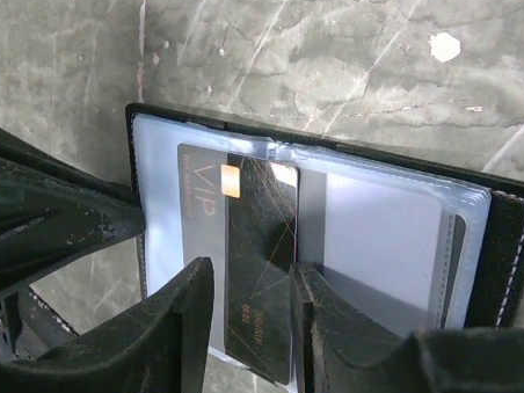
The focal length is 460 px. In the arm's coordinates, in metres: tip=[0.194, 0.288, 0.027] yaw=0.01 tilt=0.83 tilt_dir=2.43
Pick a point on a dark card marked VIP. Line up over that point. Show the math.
Dark card marked VIP: pixel (261, 227)
Going straight down, the gripper lands at: (279, 253)
Gap right in the image: about -0.008 m
Gap up in the image: about 0.007 m
Image right, in the arm's axes = (cos(yaw), sin(yaw)) = (cos(0.01), sin(0.01)) = (1.000, 0.010)
Image up, in the arm's axes = (-sin(yaw), cos(yaw)) = (-0.010, 1.000)
Move = gap right * image right + gap up * image up = -0.008 * (1.000, 0.010) + 0.007 * (-0.010, 1.000) = (-0.008, 0.007) m
Goal = tip + move = (0.194, 0.288) + (-0.008, 0.007) = (0.186, 0.295) m
Distance to move = sqrt((-0.008)^2 + 0.007^2) = 0.011 m
Already lined up (within 0.02 m)? 0.011 < 0.02, so yes
